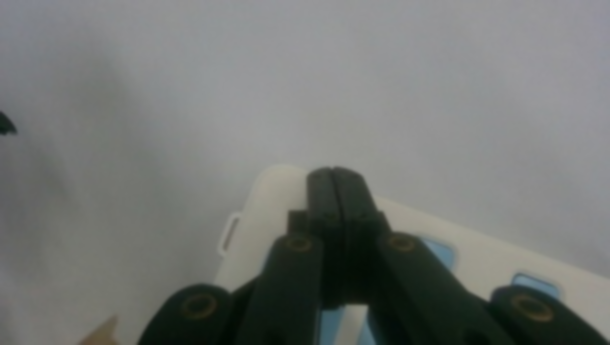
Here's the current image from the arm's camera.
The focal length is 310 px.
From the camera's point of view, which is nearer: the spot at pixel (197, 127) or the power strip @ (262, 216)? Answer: the power strip @ (262, 216)
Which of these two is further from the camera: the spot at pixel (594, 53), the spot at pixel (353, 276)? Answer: the spot at pixel (594, 53)
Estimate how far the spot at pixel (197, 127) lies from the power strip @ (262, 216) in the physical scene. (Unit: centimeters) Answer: ~6.6 cm
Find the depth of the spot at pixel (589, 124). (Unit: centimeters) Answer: ~16.7 cm
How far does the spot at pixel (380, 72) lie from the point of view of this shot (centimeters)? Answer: ~16.8 cm
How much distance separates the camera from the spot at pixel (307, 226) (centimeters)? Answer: ~8.1 cm
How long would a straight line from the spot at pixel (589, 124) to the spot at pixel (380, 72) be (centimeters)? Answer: ~11.5 cm
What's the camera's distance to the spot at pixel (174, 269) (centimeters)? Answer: ~14.6 cm
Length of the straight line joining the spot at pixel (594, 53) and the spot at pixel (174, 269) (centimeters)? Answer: ~25.2 cm
